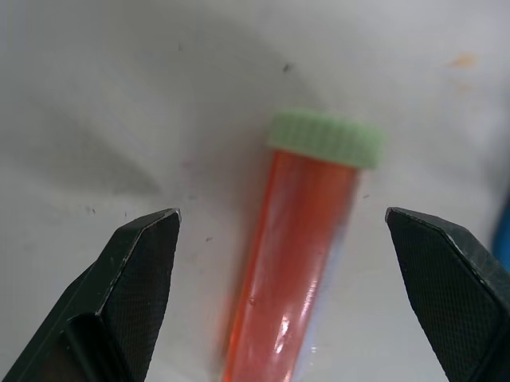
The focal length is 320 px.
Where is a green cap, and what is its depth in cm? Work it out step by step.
Pixel: (347, 142)
Endpoints: (271, 125), (381, 150)
Apparent span = √((381 - 271)² + (150 - 125)²) = 113 px
Physical span ≈ 4.1 cm
Distance = focal length × physical span / apparent span = 320 × 4.1 / 113 = 11.6 cm
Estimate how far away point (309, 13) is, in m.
0.104
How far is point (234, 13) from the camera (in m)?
0.101
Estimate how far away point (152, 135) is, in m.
0.105
